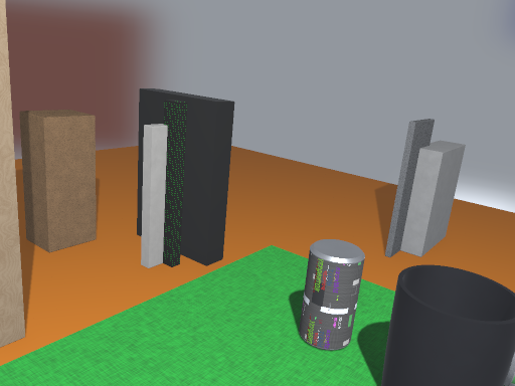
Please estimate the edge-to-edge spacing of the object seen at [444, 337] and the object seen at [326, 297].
5.4 centimetres
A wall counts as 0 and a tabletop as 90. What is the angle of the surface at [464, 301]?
1 deg
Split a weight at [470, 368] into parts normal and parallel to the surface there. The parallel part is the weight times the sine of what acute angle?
89 deg
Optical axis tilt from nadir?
74 deg
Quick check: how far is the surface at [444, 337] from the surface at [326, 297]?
15.2 centimetres
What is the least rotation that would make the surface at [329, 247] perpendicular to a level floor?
90 deg
